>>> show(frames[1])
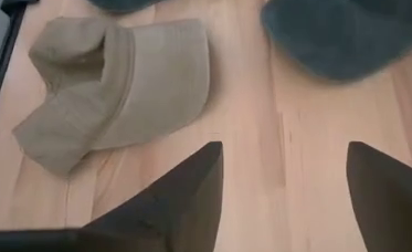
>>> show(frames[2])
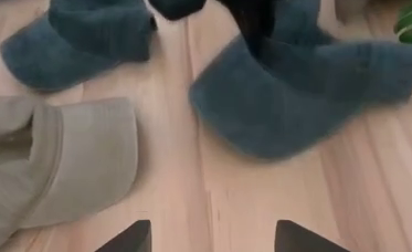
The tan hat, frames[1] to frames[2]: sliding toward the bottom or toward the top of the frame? toward the bottom
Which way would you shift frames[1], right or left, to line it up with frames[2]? left
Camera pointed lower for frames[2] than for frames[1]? no
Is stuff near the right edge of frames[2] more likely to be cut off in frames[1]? yes
